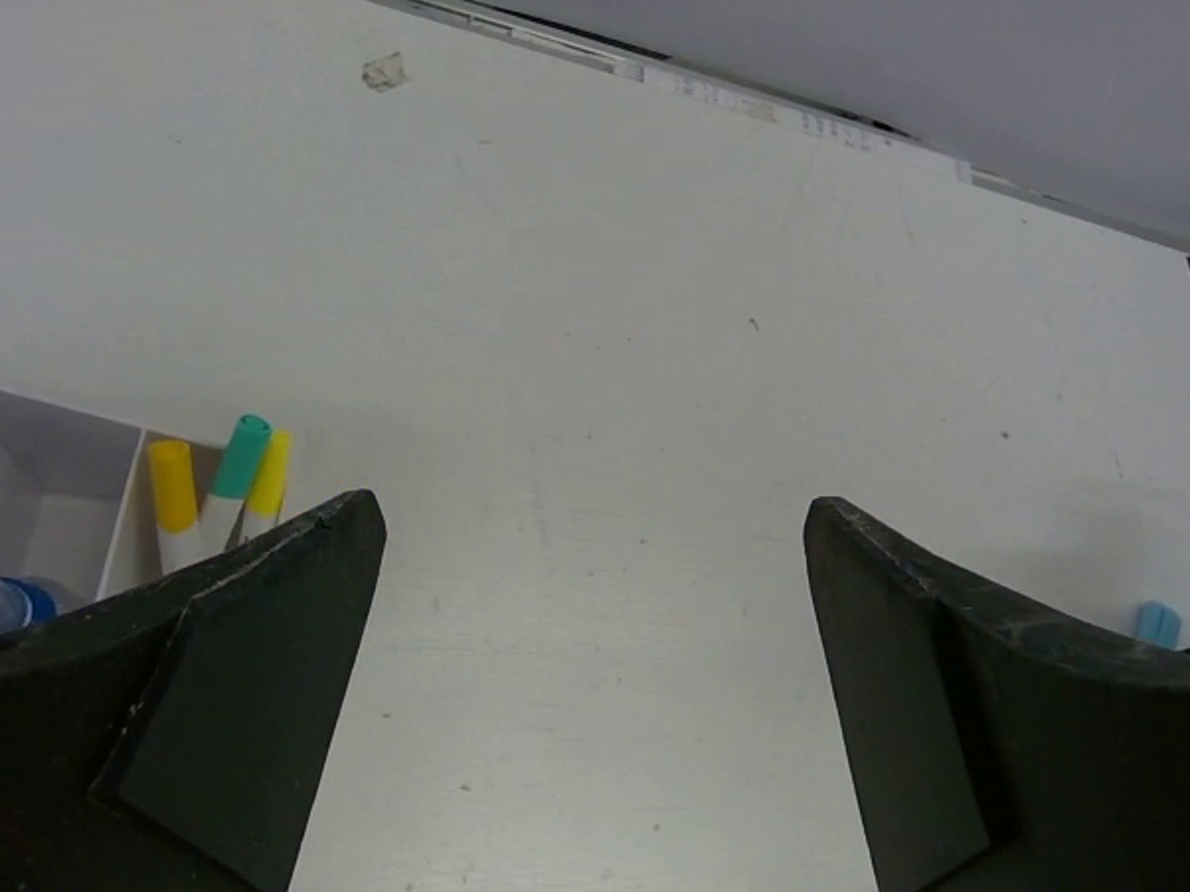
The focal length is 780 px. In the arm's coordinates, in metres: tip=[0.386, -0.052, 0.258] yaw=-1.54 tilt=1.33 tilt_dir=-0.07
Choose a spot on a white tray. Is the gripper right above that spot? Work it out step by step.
White tray: at (80, 436)
Going straight down, the gripper lands at: (400, 660)
Offset right in the picture: about -0.126 m
Offset up in the picture: about 0.058 m
Picture right, in the arm's axes = (cos(yaw), sin(yaw)) = (cos(-1.54), sin(-1.54)) = (0.031, -1.000)
Picture up, in the arm's axes = (-sin(yaw), cos(yaw)) = (1.000, 0.031)
Move = offset right * picture right + offset up * picture up = -0.126 * (0.031, -1.000) + 0.058 * (1.000, 0.031) = (0.054, 0.128) m
Goal = tip + move = (0.386, -0.052) + (0.054, 0.128) = (0.440, 0.076) m
Distance to move = sqrt(0.054^2 + 0.128^2) = 0.139 m
Lined up (within 0.02 m)? 0.139 >= 0.02, so no
